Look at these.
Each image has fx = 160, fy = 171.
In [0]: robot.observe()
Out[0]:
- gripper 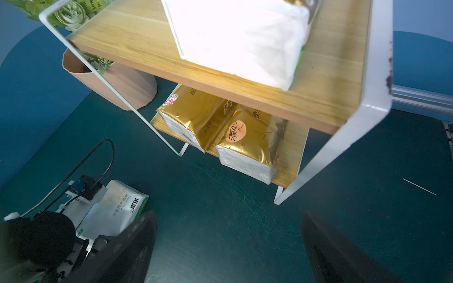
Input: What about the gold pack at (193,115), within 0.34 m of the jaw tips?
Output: yes
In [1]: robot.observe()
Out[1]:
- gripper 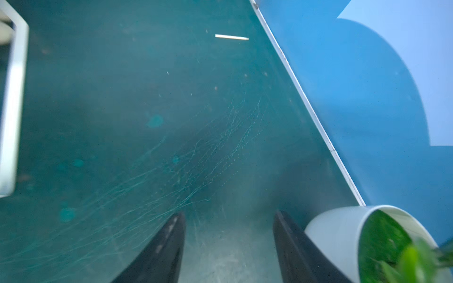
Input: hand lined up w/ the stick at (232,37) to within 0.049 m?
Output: no
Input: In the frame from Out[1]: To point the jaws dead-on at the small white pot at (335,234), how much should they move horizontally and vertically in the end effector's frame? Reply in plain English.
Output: Move the gripper 0.099 m to the right and 0.054 m down.
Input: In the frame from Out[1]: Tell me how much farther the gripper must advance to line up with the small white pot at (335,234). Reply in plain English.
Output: Approx. 0.030 m.
